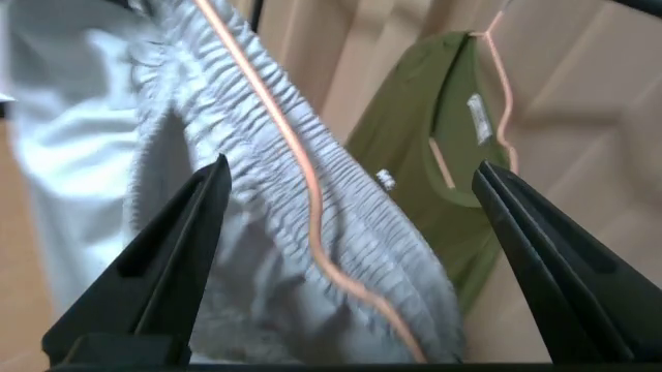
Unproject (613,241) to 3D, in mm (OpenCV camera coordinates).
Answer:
(435, 83, 507)

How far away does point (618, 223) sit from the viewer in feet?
1.622

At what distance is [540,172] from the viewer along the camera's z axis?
541 millimetres

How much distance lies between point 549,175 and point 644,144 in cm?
11.9

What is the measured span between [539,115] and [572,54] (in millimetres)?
91

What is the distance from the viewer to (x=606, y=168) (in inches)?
19.05

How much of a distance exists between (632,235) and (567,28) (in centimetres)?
31.4

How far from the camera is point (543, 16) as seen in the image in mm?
453

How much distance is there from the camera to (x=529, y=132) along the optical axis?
20.70 inches

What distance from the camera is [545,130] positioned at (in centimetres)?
51.2

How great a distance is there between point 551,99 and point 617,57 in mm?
84

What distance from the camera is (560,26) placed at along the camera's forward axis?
44.6cm

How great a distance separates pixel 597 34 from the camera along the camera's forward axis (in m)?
0.428

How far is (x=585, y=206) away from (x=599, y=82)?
0.187 m

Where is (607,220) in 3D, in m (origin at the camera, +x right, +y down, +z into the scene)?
(0.422, 0.050, 0.502)

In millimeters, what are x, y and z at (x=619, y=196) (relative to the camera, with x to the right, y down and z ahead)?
(422, 14, 483)

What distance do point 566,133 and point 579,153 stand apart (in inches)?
1.42

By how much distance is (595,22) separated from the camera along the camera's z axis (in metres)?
0.424
